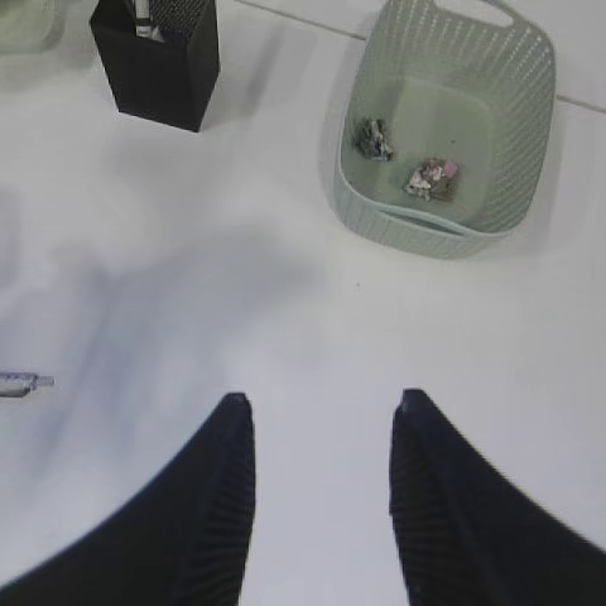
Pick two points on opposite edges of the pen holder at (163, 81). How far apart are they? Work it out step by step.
Actual size ≈ 9.7 cm
Edge pixels: (104, 66), (219, 66)
Apparent size = 219 - 104 = 115 px
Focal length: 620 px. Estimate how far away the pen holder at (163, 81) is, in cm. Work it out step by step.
Distance = focal length · actual size / apparent size = 620 · 9.7 / 115 = 52.3 cm
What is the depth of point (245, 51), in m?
0.580
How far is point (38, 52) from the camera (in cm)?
55.5
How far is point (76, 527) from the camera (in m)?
0.431
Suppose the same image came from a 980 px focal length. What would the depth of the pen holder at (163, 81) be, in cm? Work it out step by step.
Distance = focal length · actual size / apparent size = 980 · 9.7 / 115 = 82.7 cm
